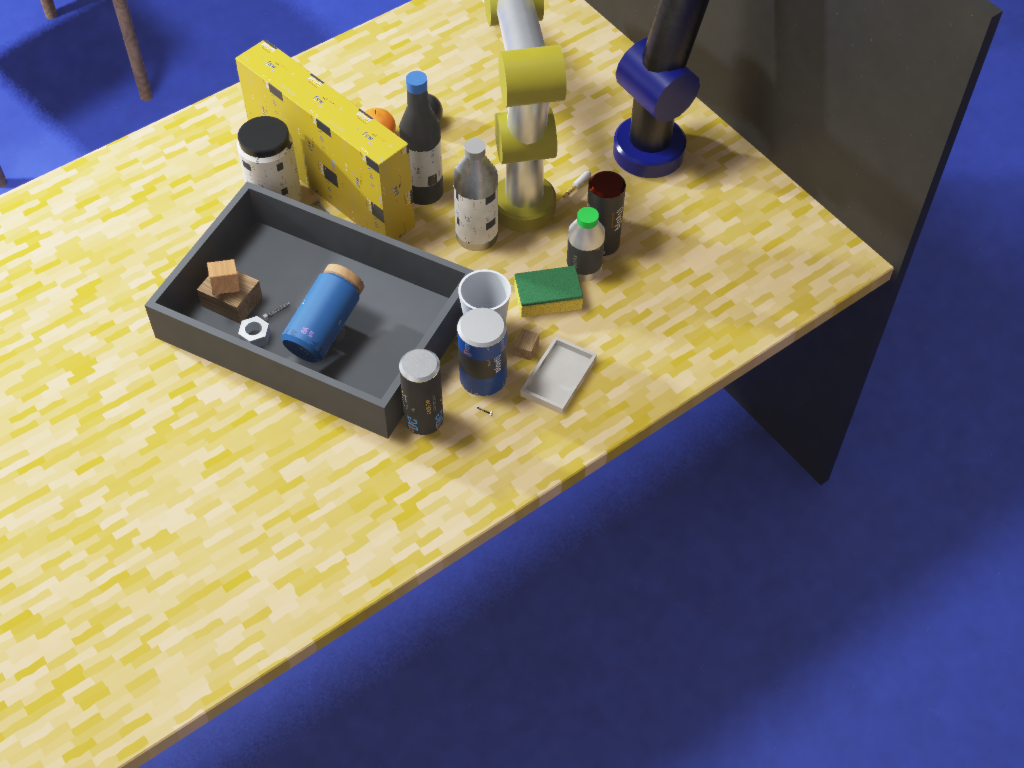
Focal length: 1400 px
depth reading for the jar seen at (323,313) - 6.2 ft
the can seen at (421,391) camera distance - 5.9 ft
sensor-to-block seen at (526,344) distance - 6.4 ft
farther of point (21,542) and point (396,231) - point (396,231)
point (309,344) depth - 6.2 ft
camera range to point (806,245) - 6.9 ft
